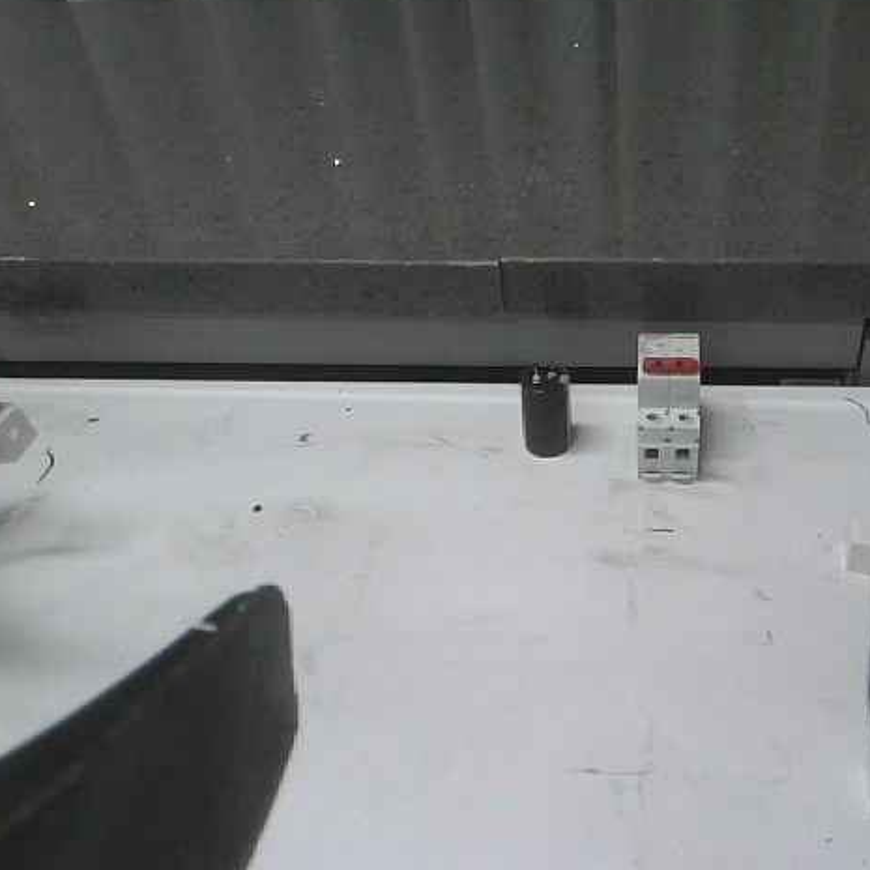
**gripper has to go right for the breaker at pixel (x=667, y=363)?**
yes

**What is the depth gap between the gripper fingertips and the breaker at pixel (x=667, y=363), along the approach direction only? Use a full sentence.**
The forward offset of the breaker at pixel (x=667, y=363) from the gripper's fingertips along the gripper's pointing direction is 0.398 meters.

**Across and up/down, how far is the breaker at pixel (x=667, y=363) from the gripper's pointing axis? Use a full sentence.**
Aligning the claw with the breaker at pixel (x=667, y=363) in the end effector's frame takes 0.048 meters to the right and 0.093 meters down.

